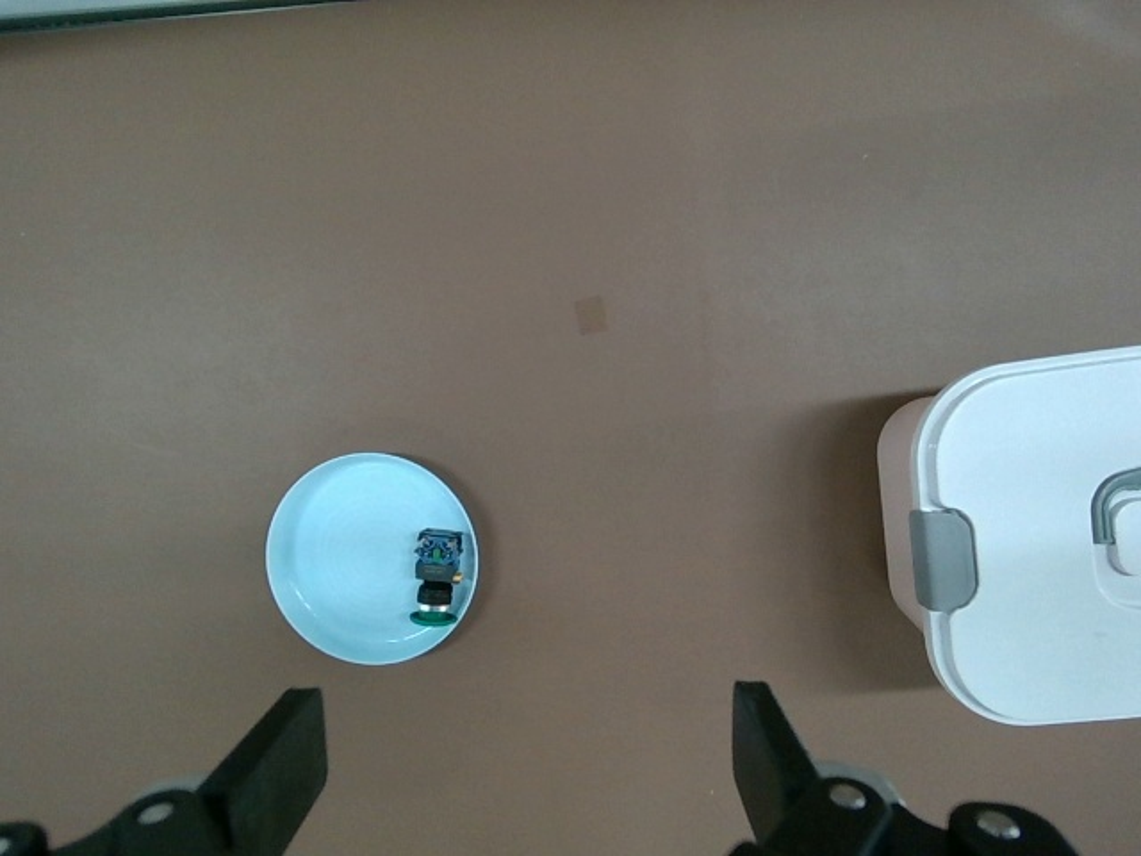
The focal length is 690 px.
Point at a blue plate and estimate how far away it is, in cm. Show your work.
Pixel: (339, 546)
Edge pixels: (266, 559), (478, 559)
Size in pixels = 478 - 266 = 212 px
Real size ≈ 18.5 cm
Depth = focal length × real size / size in pixels = 690 × 18.5 / 212 = 60.2 cm
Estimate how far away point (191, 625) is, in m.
0.623
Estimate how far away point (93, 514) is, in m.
0.620
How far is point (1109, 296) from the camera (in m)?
0.571
